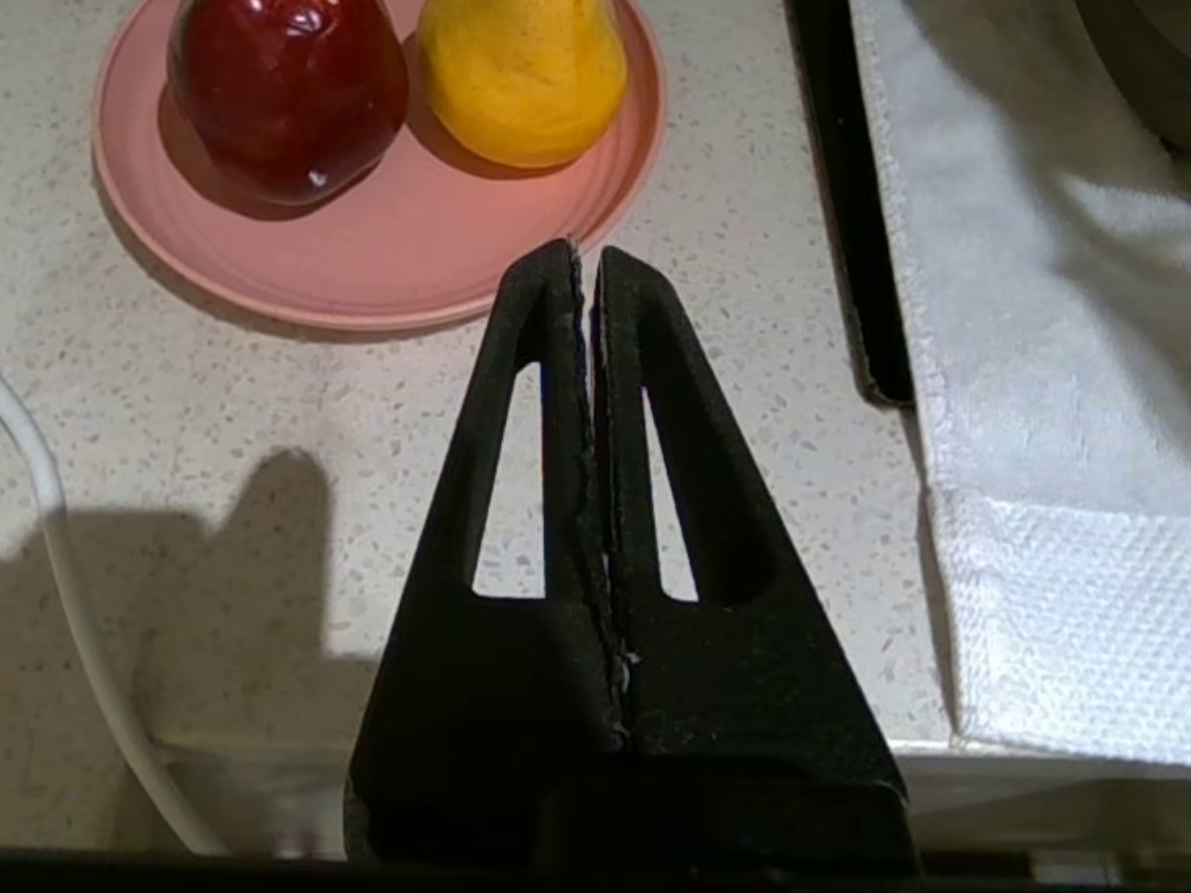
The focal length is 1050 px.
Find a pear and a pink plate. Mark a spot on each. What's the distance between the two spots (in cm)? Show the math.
Pear: at (521, 50), depth ≈ 31.8 cm
Pink plate: at (384, 261), depth ≈ 33.9 cm
Difference in the image plane ≈ 7.6 cm
Depth difference = 33.9 − 31.8 = 2.1 cm
Distance = √(difference in the image plane² + depth difference²) = √(7.6² + 2.1²) = 7.9 cm
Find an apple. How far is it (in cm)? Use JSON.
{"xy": [283, 50], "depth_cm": 30.1}
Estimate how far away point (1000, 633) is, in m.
0.279
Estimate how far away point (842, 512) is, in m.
0.300
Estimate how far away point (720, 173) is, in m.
0.361
